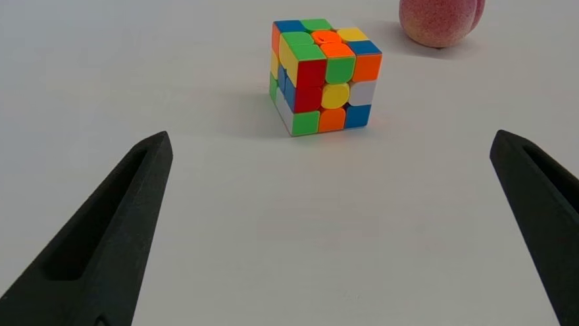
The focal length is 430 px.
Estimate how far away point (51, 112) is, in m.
0.28
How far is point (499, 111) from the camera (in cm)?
32.8
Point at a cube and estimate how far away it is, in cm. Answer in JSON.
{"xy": [326, 58], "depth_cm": 25.0}
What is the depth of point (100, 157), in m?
0.25
